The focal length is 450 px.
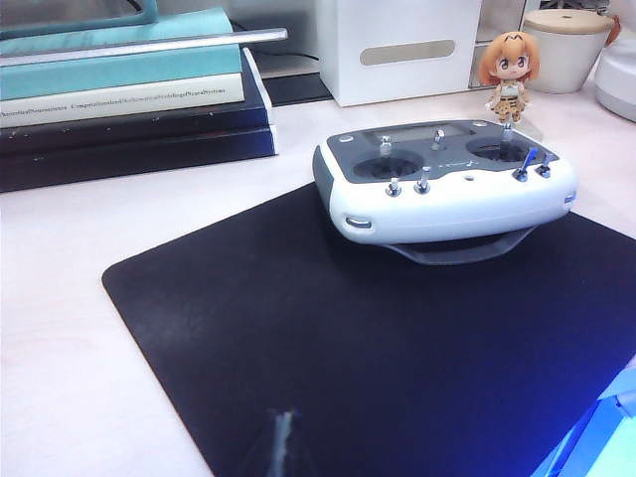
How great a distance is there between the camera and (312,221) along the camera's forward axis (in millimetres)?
363

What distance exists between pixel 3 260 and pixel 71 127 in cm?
14.0

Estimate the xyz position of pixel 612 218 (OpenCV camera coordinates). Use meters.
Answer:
(0.224, -0.017, 0.356)

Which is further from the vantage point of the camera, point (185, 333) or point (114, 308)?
point (114, 308)

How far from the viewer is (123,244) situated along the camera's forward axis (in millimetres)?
352

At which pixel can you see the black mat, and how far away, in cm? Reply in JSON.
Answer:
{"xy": [328, 348], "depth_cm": 26.1}

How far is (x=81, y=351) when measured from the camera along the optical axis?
269 millimetres

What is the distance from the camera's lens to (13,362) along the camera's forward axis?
265mm

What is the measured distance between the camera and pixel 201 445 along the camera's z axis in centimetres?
21.9

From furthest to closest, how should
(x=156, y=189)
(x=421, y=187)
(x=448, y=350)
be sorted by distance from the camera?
1. (x=156, y=189)
2. (x=421, y=187)
3. (x=448, y=350)

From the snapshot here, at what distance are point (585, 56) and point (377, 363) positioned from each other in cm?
49.2

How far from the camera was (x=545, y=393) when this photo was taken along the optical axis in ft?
0.768

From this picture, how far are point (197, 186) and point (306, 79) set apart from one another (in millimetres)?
306

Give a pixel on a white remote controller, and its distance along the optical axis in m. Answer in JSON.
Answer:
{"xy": [444, 179], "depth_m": 0.292}

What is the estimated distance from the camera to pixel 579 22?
535 mm

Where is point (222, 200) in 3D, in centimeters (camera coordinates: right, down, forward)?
(-9.3, -3.5, 40.0)

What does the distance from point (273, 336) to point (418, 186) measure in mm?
129

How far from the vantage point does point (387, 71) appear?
549 mm
